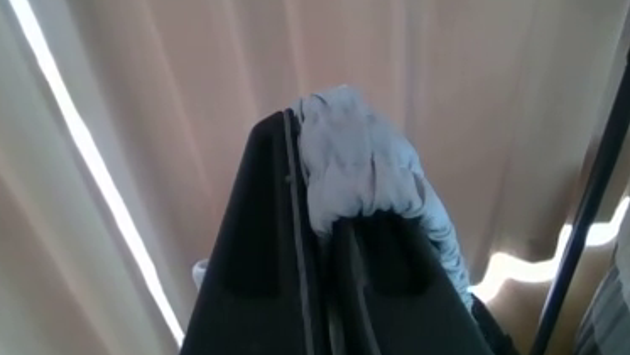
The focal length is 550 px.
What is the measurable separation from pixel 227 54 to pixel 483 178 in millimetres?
561

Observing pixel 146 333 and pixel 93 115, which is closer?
pixel 93 115

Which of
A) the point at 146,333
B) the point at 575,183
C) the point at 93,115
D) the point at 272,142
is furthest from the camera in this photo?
the point at 575,183

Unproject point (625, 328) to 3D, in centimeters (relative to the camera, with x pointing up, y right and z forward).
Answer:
(-22.3, 45.7, 87.4)

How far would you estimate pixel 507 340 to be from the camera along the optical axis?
3.777ft

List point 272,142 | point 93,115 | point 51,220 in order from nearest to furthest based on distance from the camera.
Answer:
point 272,142, point 93,115, point 51,220

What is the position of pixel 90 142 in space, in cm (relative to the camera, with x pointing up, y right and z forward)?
(4.1, -26.1, 62.3)

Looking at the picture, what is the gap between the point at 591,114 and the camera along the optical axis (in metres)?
1.01

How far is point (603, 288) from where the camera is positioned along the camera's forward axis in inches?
37.18

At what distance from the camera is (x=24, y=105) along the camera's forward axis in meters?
0.57

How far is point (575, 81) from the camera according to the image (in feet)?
3.11

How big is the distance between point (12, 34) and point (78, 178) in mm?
201

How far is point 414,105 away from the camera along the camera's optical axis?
839mm

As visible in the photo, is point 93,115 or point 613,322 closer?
point 93,115

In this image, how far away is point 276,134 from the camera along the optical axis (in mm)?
110

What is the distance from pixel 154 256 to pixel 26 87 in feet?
1.08

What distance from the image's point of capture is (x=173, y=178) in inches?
29.47

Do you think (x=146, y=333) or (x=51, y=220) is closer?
(x=51, y=220)

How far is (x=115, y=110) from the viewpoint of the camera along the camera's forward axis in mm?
615

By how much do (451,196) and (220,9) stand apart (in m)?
0.59

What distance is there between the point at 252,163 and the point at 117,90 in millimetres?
553

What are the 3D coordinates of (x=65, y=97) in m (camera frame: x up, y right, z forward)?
(0.086, -0.269, 0.571)

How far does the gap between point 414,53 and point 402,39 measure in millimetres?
67
